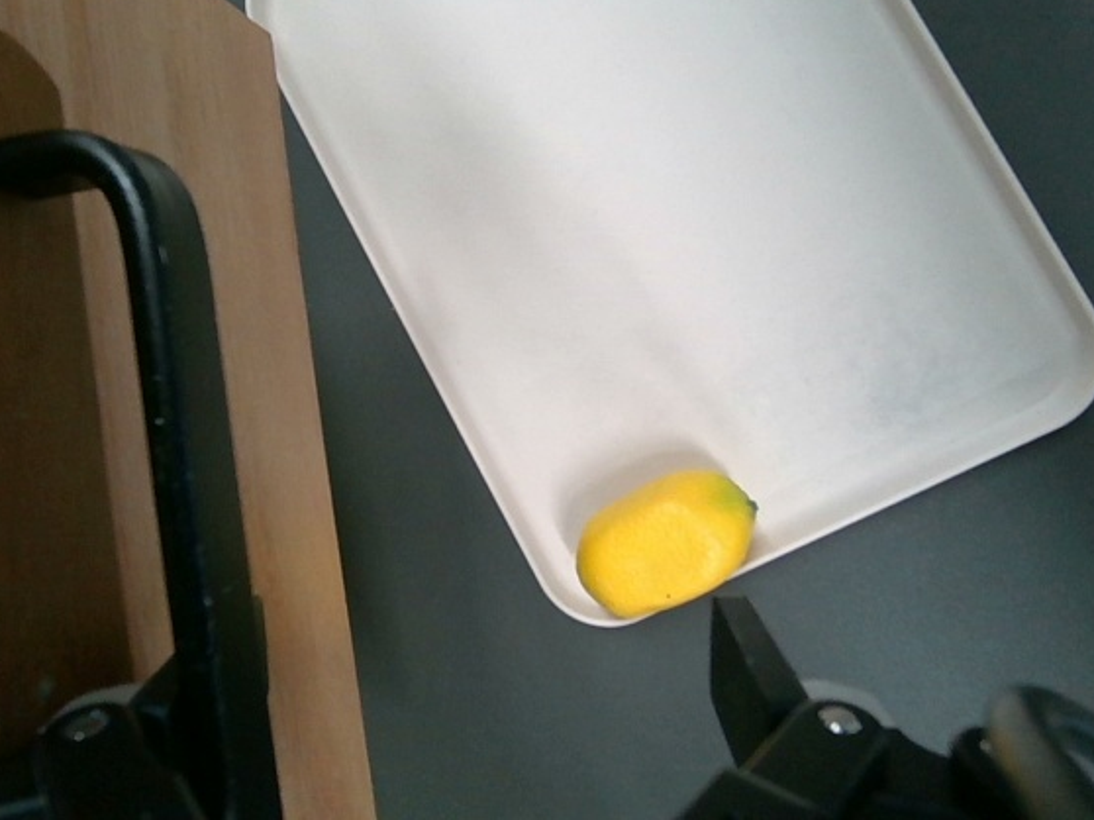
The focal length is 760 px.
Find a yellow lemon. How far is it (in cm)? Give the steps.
Position in the image: (663, 542)
Endpoints: (587, 589), (747, 498)
Apparent span = sqrt((747 - 587)^2 + (589 - 498)^2) = 184 px
Actual span: about 8.1 cm
Depth = focal length * actual span / apparent span = 760 * 8.1 / 184 = 33.5 cm
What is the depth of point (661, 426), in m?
0.361
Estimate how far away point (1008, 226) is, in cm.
32.5
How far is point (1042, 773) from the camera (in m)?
0.083
